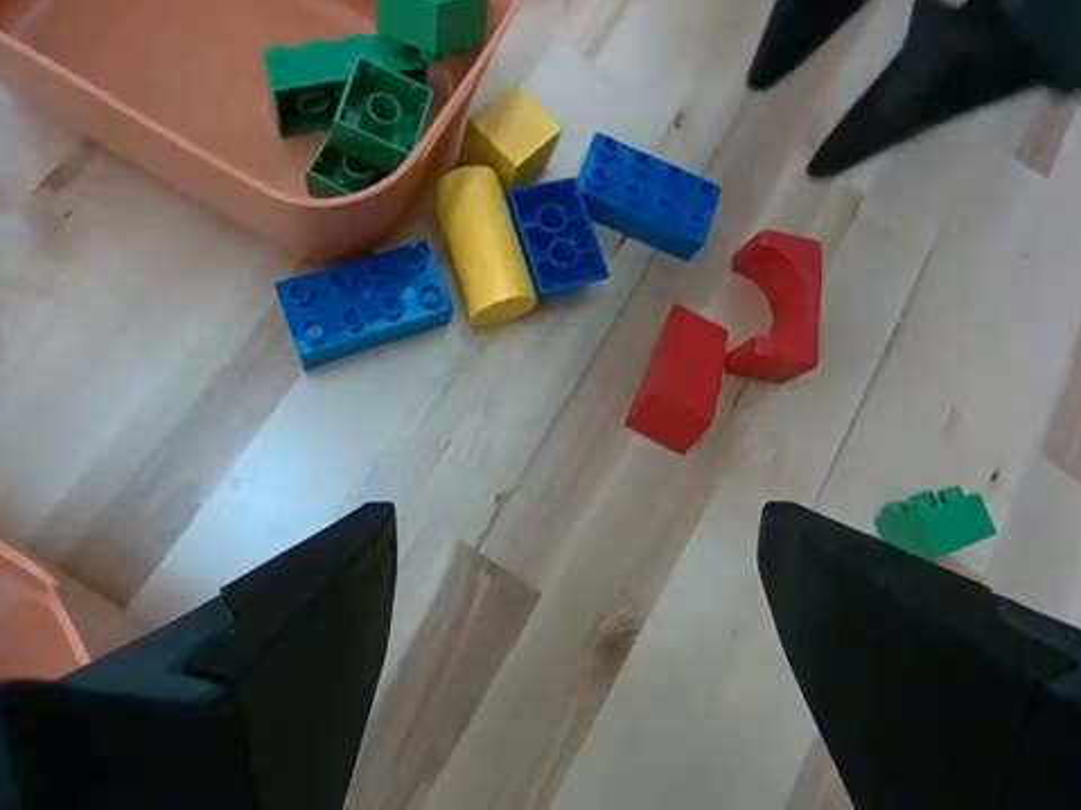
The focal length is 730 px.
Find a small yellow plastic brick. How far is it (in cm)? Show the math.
Location: (513, 131)
Opposite edges: (494, 169), (530, 97)
Span in pixels = sqrt((530 - 494)**2 + (169 - 97)**2) = 80 px
True span ~ 3.5 cm
Distance from the camera = focal length * true span / span in pixels = 730 * 3.5 / 80 = 31.9 cm
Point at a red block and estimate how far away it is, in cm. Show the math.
Location: (673, 407)
Opposite edges: (649, 366), (718, 395)
Span in pixels = sqrt((718 - 649)**2 + (395 - 366)**2) = 75 px
True span ~ 3.1 cm
Distance from the camera = focal length * true span / span in pixels = 730 * 3.1 / 75 = 30.2 cm
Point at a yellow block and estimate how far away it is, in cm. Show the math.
Location: (472, 210)
Opposite edges: (460, 167), (506, 321)
Span in pixels = sqrt((506 - 460)**2 + (321 - 167)**2) = 161 px
True span ~ 6.6 cm
Distance from the camera = focal length * true span / span in pixels = 730 * 6.6 / 161 = 29.9 cm
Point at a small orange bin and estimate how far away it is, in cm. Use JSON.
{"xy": [136, 66], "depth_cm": 31.2}
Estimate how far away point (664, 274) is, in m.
0.342
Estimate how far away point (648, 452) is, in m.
0.321
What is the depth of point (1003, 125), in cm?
40.5
